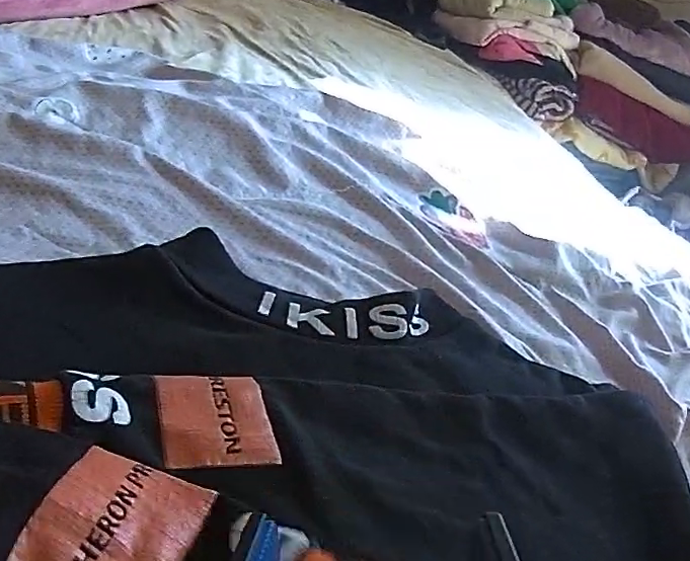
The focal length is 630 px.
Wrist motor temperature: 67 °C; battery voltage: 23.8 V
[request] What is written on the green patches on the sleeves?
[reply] The patches are orange, with lettering including "RESTON"
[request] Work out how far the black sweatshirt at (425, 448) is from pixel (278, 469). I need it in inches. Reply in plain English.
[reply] Straight line: 2.8 in.
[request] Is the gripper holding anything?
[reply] Nothing clearly; it's over the black garment
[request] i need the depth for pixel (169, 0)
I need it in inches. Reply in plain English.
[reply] The depth is 38.3 in.
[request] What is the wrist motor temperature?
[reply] 67 °C
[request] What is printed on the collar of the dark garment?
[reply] Pale block letters
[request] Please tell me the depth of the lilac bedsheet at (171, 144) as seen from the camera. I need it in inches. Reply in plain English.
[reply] 15.7 in or so.
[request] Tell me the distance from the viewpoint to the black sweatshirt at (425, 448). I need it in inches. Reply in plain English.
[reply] Around 9.8 in.
